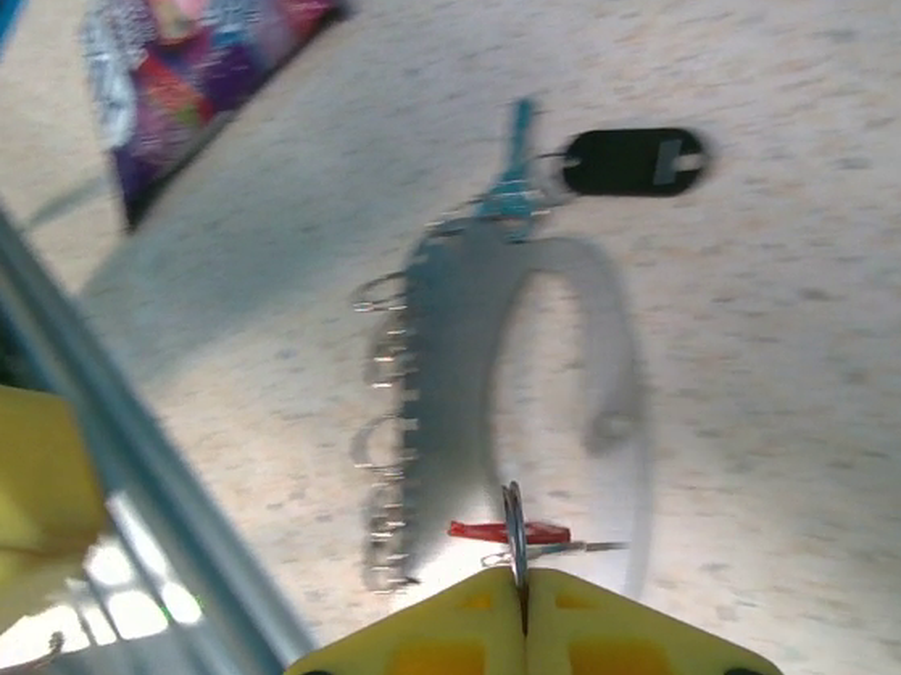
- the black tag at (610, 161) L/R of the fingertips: right
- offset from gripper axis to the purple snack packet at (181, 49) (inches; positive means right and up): [-6, 3]
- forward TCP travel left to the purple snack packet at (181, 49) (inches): 10
